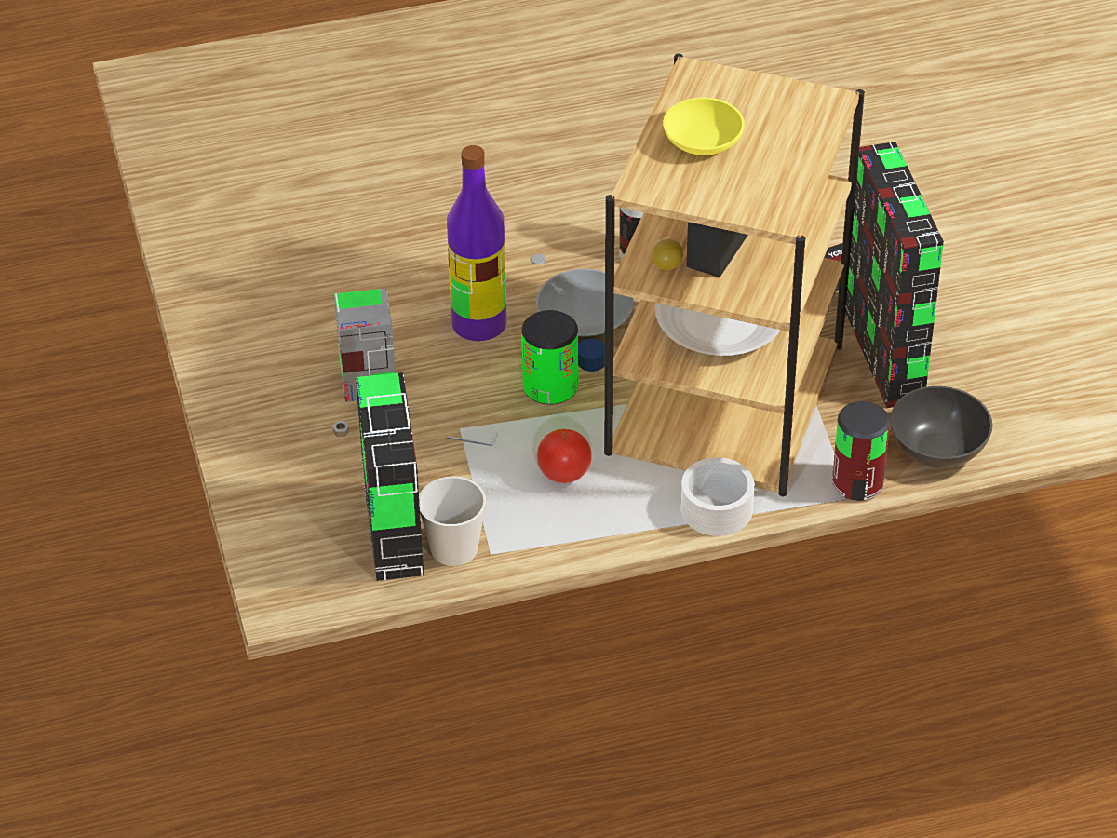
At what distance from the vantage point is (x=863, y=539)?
15.984ft

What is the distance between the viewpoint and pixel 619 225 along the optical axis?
396.5 centimetres

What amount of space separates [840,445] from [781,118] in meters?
0.422

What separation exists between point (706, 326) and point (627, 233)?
323 mm

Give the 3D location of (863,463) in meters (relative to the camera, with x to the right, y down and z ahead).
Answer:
(0.385, 0.056, 3.612)

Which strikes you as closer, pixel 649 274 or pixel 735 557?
pixel 649 274

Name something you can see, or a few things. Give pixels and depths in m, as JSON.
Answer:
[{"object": "bottle", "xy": [477, 255], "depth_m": 3.769}, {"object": "bowl", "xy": [583, 300], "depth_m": 3.930}]

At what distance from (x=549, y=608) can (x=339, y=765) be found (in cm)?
46.7

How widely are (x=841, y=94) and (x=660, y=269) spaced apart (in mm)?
313

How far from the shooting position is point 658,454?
371.1 centimetres

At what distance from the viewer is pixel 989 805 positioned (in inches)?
176.25

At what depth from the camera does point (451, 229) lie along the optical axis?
375.9cm

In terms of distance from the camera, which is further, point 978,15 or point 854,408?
point 978,15

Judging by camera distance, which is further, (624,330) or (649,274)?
(624,330)

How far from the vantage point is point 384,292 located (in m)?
3.754

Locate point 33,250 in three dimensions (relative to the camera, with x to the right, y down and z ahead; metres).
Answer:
(-0.993, -0.317, 5.403)

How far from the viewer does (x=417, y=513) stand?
3.501m

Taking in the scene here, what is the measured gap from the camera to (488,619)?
15.594 ft
